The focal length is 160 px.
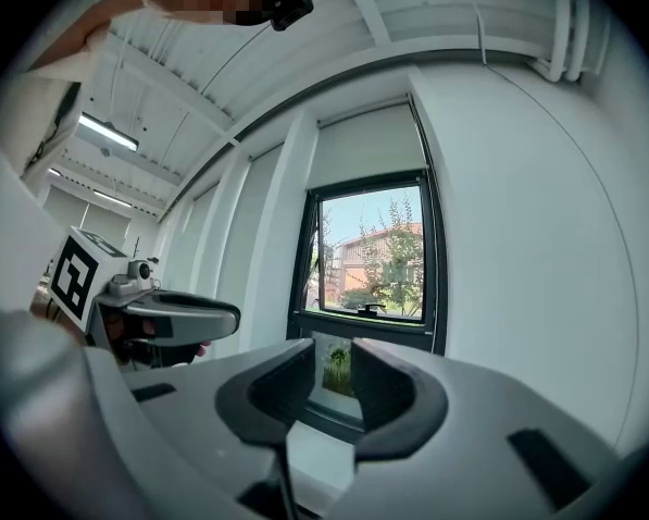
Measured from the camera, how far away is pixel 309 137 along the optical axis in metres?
1.044

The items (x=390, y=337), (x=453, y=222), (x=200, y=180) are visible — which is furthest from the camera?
(x=200, y=180)

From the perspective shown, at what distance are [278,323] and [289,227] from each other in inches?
20.66

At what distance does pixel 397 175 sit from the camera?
767 mm

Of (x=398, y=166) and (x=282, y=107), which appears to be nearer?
(x=398, y=166)

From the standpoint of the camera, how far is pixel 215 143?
155.6cm

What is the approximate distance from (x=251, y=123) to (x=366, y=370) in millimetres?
2167

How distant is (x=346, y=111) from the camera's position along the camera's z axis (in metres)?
1.018

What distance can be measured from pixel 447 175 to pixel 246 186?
5.535 feet

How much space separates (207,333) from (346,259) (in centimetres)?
94.2

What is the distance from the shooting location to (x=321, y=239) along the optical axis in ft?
3.692

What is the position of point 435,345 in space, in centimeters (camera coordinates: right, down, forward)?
(43.1, 33.9, 52.2)

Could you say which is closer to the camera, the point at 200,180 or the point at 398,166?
the point at 398,166

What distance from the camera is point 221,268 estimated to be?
1.375 meters

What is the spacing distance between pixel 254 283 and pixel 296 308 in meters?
0.295

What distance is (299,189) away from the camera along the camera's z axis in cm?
97.6

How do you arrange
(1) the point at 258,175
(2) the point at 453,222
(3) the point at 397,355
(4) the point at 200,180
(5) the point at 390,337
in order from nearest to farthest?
(3) the point at 397,355
(2) the point at 453,222
(5) the point at 390,337
(1) the point at 258,175
(4) the point at 200,180

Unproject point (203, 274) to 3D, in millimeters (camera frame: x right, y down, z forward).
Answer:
(-1044, 130, 1248)

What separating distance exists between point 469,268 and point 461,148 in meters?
0.438

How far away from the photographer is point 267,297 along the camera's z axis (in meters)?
0.764

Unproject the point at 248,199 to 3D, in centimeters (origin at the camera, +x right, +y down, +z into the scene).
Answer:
(-71.4, -55.9, 140.8)

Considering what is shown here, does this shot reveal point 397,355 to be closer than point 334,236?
Yes

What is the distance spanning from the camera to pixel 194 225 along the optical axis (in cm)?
216.3
